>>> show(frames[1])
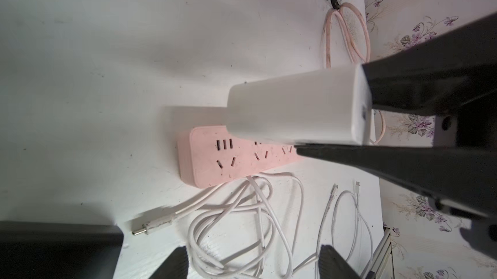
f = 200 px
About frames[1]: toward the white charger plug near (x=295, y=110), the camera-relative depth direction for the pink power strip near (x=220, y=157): closer
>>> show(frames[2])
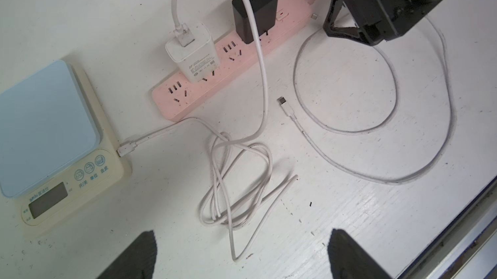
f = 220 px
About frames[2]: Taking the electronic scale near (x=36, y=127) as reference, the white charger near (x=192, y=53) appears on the right side in the photo.
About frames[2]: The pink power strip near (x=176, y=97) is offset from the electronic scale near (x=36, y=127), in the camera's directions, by 6.7 in to the right, 1.4 in up and 0.1 in forward.
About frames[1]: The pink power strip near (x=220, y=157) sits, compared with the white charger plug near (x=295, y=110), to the left in the photo.
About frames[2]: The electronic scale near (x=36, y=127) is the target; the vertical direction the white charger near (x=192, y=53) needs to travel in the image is down.
